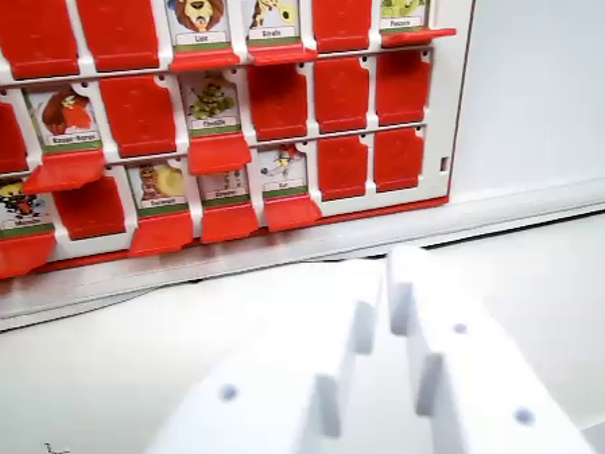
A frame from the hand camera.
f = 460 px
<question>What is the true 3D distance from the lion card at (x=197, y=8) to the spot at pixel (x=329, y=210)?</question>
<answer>about 5 in</answer>
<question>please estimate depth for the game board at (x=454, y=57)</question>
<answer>about 9 in</answer>
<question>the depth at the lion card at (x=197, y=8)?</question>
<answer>about 8 in</answer>
